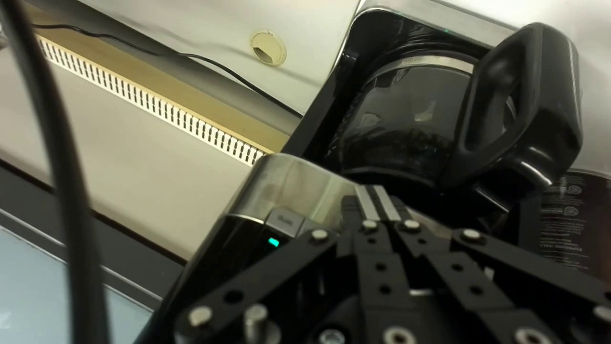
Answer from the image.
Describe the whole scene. A black gripper is close to a black and silver coffee maker that holds a dark glass carafe with a black handle. A small blue-green light glows on the machine next to a button. Behind it are pale surfaces, a slotted vent strip and some dark cables.
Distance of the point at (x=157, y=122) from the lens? approximately 0.713 m
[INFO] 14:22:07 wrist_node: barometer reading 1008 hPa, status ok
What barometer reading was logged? 1008 hPa
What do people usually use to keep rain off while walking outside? An umbrella
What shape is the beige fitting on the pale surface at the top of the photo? Round
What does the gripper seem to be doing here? It seems to be reaching toward the button on the front of a coffee maker, perhaps to press it.
